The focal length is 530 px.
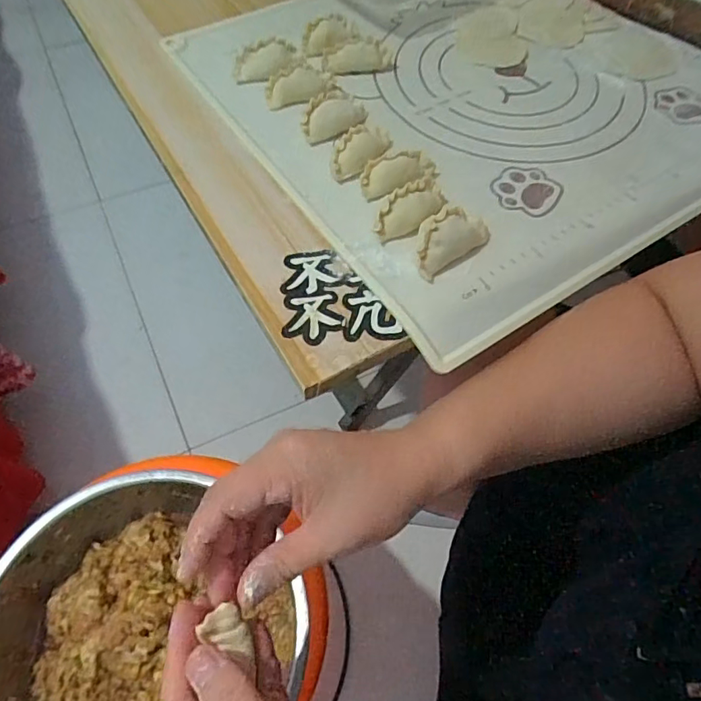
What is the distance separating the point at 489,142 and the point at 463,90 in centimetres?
6.7

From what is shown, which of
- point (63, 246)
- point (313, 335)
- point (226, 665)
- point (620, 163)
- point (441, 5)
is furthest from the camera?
point (63, 246)

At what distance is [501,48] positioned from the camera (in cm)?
48.6

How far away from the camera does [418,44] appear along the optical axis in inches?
19.32

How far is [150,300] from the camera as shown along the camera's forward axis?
3.329 feet

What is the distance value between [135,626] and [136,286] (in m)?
0.761

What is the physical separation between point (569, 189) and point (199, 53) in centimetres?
33.8

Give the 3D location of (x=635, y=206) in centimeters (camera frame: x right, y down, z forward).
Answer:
(20.5, -10.4, 38.4)

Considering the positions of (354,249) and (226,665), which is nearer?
(226,665)

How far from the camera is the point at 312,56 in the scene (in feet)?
1.535

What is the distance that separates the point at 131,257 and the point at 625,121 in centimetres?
89.3

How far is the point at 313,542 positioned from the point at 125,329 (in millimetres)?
806

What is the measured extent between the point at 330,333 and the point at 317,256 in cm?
6.1

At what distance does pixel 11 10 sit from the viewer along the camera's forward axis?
57.60 inches

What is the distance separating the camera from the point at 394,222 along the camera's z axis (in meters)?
0.357

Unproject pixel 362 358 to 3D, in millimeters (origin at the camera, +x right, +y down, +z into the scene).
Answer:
(7, 5, 314)

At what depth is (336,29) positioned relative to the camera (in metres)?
0.460

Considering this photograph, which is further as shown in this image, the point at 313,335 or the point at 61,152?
the point at 61,152

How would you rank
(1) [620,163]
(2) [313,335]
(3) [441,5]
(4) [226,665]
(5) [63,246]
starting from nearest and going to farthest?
(4) [226,665]
(2) [313,335]
(1) [620,163]
(3) [441,5]
(5) [63,246]

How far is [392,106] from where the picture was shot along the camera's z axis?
0.437 m

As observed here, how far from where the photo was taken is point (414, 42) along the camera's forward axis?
49.4 centimetres

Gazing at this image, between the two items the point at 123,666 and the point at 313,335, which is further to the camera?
the point at 123,666

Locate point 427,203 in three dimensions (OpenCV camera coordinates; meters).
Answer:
(0.053, -0.101, 0.368)
